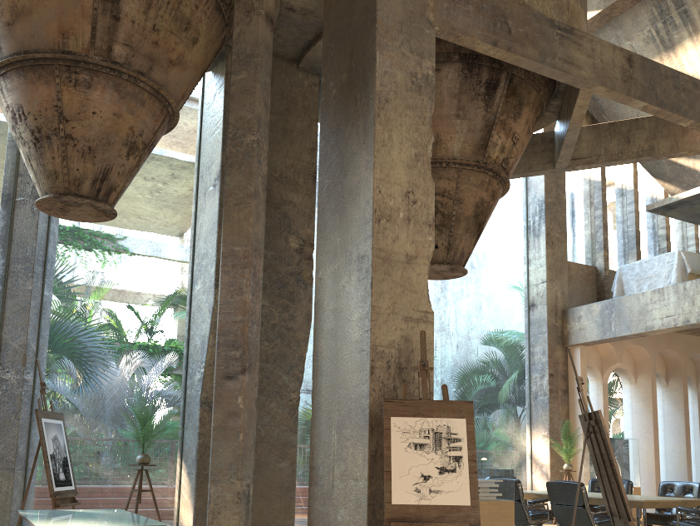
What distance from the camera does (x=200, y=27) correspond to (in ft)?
27.1

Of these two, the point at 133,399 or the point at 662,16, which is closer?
the point at 662,16

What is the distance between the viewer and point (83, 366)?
123 ft

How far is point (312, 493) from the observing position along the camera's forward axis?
6.40 meters

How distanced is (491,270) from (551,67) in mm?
49099

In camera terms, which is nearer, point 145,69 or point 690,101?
point 145,69

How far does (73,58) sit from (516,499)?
695cm

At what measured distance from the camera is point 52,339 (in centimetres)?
3815

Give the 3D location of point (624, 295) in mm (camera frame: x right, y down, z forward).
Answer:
(4846, 581, 12822)

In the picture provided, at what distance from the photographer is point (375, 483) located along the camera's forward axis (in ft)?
18.4

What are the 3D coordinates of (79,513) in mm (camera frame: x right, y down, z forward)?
(-2405, 2220, 6324)

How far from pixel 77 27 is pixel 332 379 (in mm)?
4240

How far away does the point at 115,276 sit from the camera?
56.4 m

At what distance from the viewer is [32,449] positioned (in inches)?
1335

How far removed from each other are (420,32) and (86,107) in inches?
134

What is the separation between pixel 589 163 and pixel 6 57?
323 inches

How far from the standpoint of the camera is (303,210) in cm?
992

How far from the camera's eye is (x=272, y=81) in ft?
33.3

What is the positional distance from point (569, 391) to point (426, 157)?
864cm

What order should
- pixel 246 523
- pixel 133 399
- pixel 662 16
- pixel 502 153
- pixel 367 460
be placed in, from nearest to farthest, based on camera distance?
pixel 367 460 < pixel 246 523 < pixel 502 153 < pixel 662 16 < pixel 133 399

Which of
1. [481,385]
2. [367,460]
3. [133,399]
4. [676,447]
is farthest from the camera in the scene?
[481,385]

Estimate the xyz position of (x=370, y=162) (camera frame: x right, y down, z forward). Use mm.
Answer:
(175, -842, 6340)

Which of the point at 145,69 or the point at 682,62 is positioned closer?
the point at 145,69
